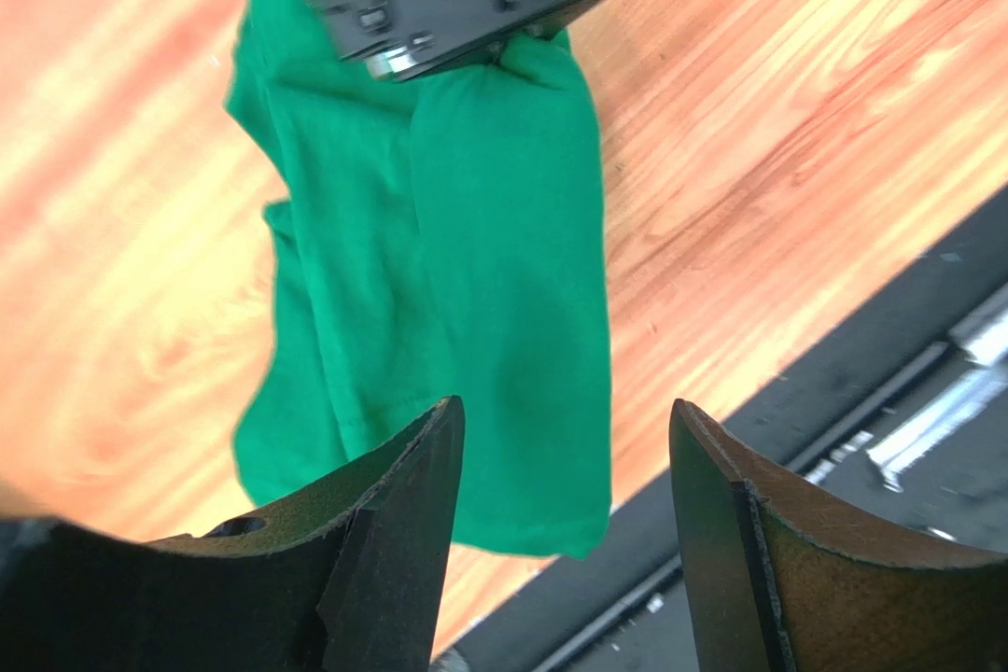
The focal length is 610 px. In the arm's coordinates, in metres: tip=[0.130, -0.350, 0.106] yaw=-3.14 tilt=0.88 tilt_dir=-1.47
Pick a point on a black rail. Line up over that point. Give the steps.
Black rail: pixel (892, 387)
Where the gripper would land: (592, 393)
Error right in the picture ≈ 0.120 m
Error up in the picture ≈ 0.002 m
Picture right, in the arm's axes = (cos(yaw), sin(yaw)) = (cos(-3.14), sin(-3.14)) = (-1.000, -0.002)
Picture up, in the arm's axes = (-sin(yaw), cos(yaw)) = (0.002, -1.000)
Move = error right · picture right + error up · picture up = 0.120 · (-1.000, -0.002) + 0.002 · (0.002, -1.000) = (-0.120, -0.002) m
Target = tip + move = (0.130, -0.350) + (-0.120, -0.002) = (0.010, -0.352) m
Distance to move = √((-0.120)² + (-0.002)²) = 0.120 m
Lined up to begin with (within 0.02 m)? 0.120 ≥ 0.02, so no
